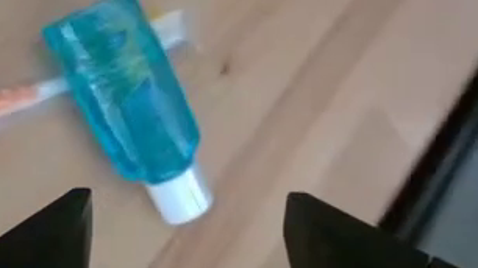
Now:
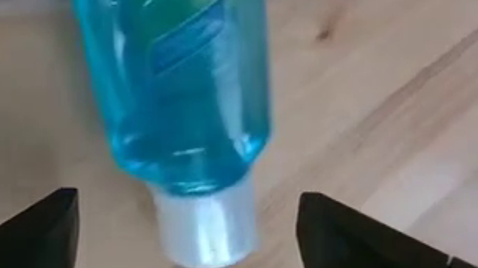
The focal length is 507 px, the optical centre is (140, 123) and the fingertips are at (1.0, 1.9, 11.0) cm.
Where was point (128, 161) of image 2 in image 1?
[128, 173]
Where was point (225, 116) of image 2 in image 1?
[170, 134]
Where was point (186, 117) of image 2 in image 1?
[149, 140]
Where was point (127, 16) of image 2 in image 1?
[104, 99]
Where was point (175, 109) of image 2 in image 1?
[142, 138]
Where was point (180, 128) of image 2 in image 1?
[148, 147]
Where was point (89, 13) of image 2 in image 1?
[85, 101]
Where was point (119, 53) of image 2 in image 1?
[106, 116]
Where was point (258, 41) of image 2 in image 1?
[176, 90]
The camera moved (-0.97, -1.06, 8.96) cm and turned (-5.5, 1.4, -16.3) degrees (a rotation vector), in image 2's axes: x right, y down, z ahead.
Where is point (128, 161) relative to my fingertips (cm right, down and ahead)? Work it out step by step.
Same point in image 1: (128, 173)
Lens distortion: small
With the camera's turn undone = (128, 173) rotated by (5.5, -1.4, 16.3) degrees = (109, 118)
Parallax in y = 118 - 161 = -43 px
Pixels from centre = 118 - 123 = -5 px
Depth = (focal length * move down - pixels from centre * move ahead) / parallax = (507 * (-1.06) - (-5) * 8.96) / (-43) = (-537.42 - (-44.8)) / (-43) = -492.62 / (-43) = 11.5 cm
Right of the camera = (x - centre x) * depth / focal length = (128 - 140) * 11.5 / 507 = -0.3 cm
Down from the camera = (y - centre y) * depth / focal length = (161 - 123) * 11.5 / 507 = 0.9 cm
From the fingertips = (right, down, depth) - fingertips = (-0.3, 0.9, 11.5) - (1.0, 1.9, 11.0) = (-1.3, -1.0, 0.5) cm
Is that point where the fingertips would close? maybe
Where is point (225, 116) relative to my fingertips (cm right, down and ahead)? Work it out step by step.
Same point in image 1: (170, 134)
Lens distortion: small
With the camera's turn undone = (170, 134) rotated by (5.5, -1.4, 16.3) degrees = (160, 92)
Parallax in x = 160 - 225 = -65 px
Pixels from centre = 160 - 140 = 20 px
Depth = (focal length * move right - pixels from centre * move ahead) / parallax = (507 * (-0.97) - 20 * 8.96) / (-65) = (-491.79 - 179.2) / (-65) = -670.99 / (-65) = 10.3 cm
Right of the camera = (x - centre x) * depth / focal length = (225 - 140) * 10.3 / 507 = 1.7 cm
Down from the camera = (y - centre y) * depth / focal length = (116 - 123) * 10.3 / 507 = -0.1 cm
From the fingertips = (right, down, depth) - fingertips = (1.7, -0.1, 10.3) - (1.0, 1.9, 11.0) = (0.7, -2.0, -0.7) cm
Is that point where the fingertips would close? no
